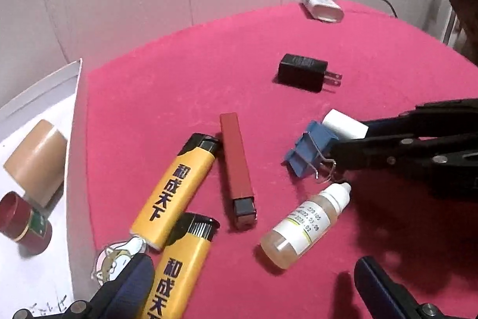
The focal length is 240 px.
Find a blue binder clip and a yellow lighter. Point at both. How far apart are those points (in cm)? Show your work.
Blue binder clip: pixel (316, 138), depth ≈ 13.7 cm
Yellow lighter: pixel (178, 185), depth ≈ 13.4 cm
Offset in the image plane ≈ 8.5 cm
Depth offset = 13.7 - 13.4 = 0.3 cm
Distance = sqrt(offset in the image plane^2 + depth offset^2) = sqrt(8.5^2 + 0.3^2) = 8.5 cm
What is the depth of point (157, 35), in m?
0.278
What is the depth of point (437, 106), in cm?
13.0
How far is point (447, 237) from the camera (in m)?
0.125
